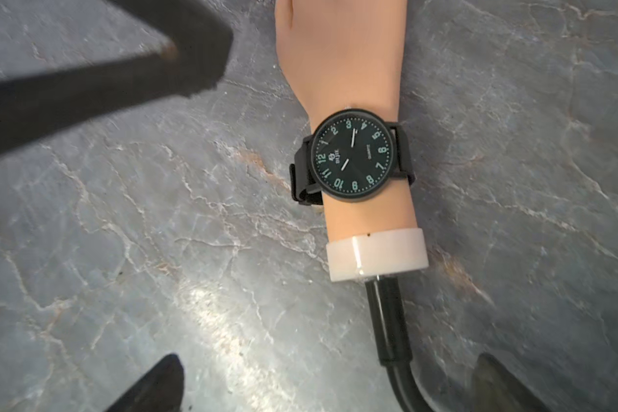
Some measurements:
The lateral shift required before the jaws line up with the white collar at [378, 253] is 0.9 in right.
The approach-axis offset between the TCP and the white collar at [378, 253] is 2.1 in.
